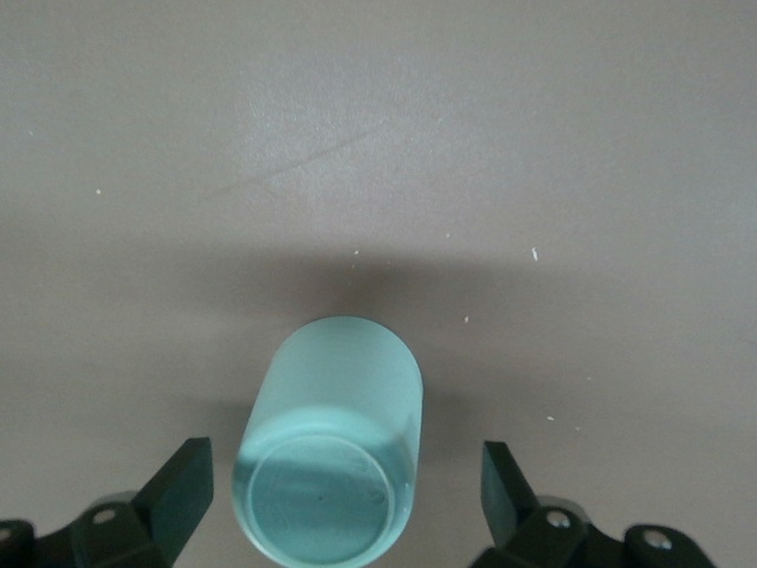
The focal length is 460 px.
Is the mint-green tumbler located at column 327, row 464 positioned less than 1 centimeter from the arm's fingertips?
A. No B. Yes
A
